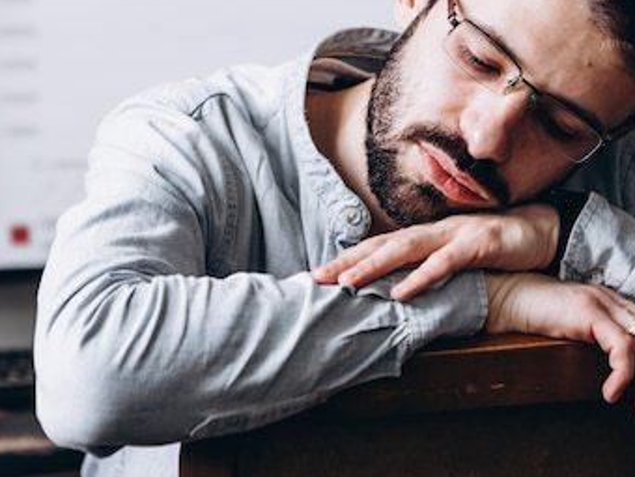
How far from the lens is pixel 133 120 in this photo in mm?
1184

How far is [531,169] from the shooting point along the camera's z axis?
120 centimetres

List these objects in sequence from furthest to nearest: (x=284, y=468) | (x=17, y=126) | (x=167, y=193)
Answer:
(x=17, y=126) → (x=167, y=193) → (x=284, y=468)

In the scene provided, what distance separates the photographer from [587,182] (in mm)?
1395

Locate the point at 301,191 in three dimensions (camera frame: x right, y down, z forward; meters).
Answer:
(-0.02, -0.04, 1.23)

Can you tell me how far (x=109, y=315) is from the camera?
0.95m

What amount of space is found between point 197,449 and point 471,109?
447 mm

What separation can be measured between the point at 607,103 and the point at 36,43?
33.7 inches

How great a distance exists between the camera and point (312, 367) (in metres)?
0.93

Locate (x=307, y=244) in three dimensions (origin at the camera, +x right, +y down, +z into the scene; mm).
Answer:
(-10, 5, 1230)

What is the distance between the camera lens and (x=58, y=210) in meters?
1.77

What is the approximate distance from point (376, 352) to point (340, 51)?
55 cm

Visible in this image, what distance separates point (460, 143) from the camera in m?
1.18

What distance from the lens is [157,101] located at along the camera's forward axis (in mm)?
1215

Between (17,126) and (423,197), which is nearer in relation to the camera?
(423,197)

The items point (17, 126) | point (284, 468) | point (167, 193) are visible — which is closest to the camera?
point (284, 468)

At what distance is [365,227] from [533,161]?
0.17 metres

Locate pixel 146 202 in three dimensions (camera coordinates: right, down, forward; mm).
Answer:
(-142, -30, 1073)

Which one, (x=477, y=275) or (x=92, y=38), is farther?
(x=92, y=38)

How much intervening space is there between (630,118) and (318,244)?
32cm

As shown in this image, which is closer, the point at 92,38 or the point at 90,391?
the point at 90,391

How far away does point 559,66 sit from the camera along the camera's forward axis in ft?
3.75

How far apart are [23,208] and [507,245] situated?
87 cm
